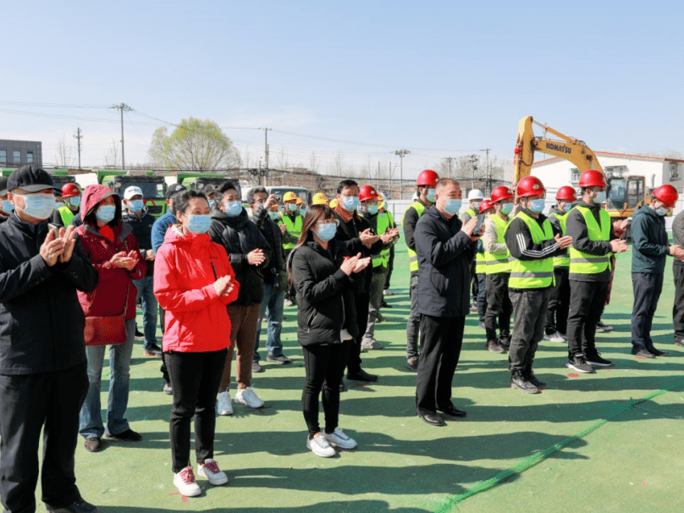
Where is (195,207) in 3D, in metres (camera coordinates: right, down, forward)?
(-0.89, -0.29, 3.41)

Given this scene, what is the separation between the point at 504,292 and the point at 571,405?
2.16 meters

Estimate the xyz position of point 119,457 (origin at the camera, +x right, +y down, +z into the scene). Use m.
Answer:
(-1.50, 1.35, 3.79)

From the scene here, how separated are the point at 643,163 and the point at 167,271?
45397mm

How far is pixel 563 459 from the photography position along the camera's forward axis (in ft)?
12.3

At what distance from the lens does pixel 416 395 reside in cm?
481

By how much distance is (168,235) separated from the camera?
335cm

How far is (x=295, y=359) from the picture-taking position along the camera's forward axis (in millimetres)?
6344

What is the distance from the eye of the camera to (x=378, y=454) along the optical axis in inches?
152

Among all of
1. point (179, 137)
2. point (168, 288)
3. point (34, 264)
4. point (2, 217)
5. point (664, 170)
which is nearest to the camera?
point (34, 264)

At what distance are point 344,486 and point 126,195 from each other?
4.47 metres

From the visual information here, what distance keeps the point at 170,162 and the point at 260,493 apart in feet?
188

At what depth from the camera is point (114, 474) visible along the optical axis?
11.6ft

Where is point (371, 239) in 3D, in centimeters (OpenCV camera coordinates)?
(25, -14, 487)

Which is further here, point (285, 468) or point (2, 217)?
point (2, 217)

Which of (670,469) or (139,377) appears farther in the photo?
(139,377)

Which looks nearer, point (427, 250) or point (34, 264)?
point (34, 264)

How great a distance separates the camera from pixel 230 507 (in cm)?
316

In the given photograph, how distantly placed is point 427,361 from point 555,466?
1.18m

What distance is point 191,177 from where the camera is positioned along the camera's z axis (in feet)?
69.2

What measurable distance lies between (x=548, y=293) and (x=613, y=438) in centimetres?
147

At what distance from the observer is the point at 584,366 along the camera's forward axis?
578 centimetres

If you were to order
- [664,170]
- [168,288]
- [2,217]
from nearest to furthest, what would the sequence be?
1. [168,288]
2. [2,217]
3. [664,170]
